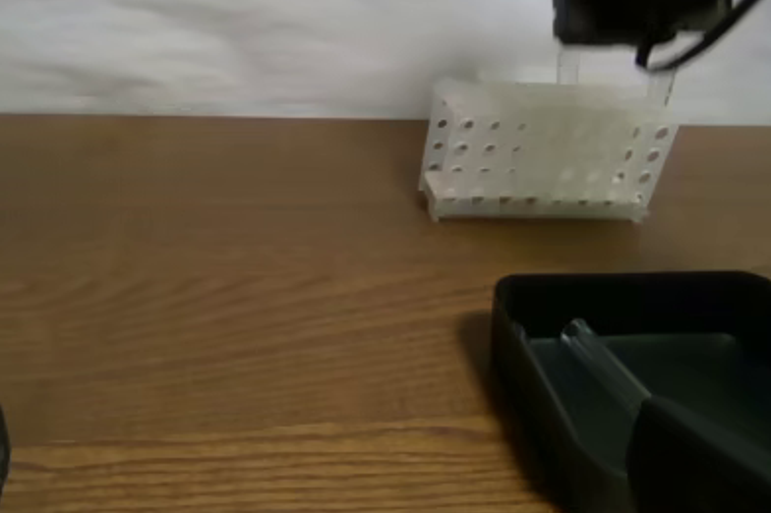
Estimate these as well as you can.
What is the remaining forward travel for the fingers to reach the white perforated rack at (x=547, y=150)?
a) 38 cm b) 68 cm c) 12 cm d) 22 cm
a
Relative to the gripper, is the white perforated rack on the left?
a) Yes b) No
b
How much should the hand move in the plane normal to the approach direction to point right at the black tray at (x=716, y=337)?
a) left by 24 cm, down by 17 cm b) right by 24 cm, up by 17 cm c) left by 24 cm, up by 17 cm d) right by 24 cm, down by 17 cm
d
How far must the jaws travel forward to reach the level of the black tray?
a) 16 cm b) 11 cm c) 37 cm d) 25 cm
d
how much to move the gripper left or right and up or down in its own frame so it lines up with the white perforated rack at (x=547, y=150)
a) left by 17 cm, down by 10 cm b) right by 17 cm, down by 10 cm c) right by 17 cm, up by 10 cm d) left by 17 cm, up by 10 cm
b
